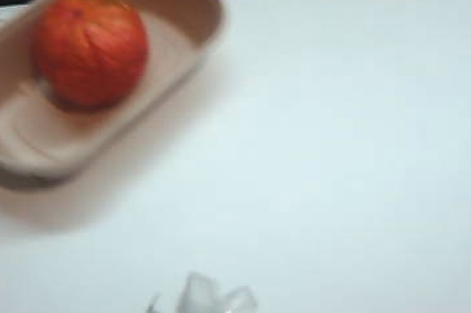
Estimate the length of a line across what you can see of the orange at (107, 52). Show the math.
Real size: about 7.1 cm
Edge pixels: (32, 52), (148, 52)
Size in pixels = 148 - 32 = 116 px
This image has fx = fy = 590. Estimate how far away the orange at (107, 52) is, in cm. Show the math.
Distance from the camera = focal length * real size / size in pixels = 590 * 7.1 / 116 = 36.1 cm
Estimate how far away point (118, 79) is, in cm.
36.6
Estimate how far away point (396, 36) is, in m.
0.456
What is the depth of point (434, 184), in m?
0.390
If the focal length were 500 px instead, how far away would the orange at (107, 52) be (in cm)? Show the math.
Distance from the camera = focal length * real size / size in pixels = 500 * 7.1 / 116 = 30.6 cm
